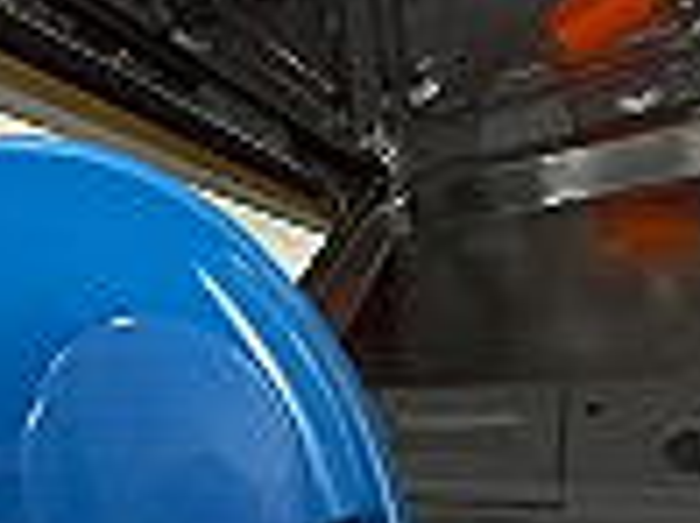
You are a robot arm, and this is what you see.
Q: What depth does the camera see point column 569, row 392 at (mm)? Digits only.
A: 301
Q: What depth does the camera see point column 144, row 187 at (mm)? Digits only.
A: 117
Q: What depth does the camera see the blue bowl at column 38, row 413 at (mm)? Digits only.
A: 192
